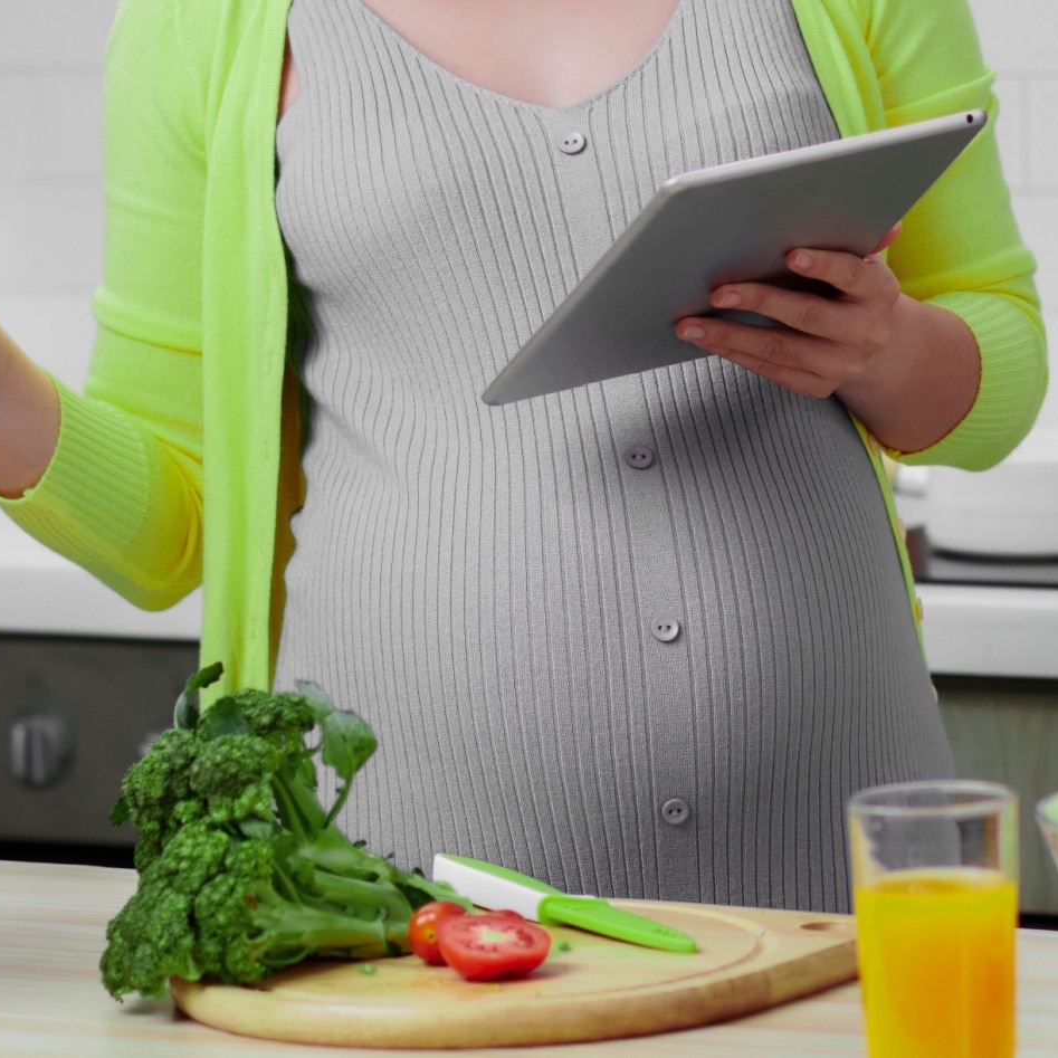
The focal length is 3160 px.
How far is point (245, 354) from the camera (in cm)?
189.6
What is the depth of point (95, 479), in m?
1.845
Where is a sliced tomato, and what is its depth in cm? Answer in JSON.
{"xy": [492, 946], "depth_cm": 143.0}
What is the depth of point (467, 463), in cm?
178.4
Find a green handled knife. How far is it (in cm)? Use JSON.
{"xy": [552, 903], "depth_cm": 150.3}
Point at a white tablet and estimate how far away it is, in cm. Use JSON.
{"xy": [728, 247], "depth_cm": 151.3}
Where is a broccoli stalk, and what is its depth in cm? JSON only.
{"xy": [253, 849], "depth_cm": 142.4}
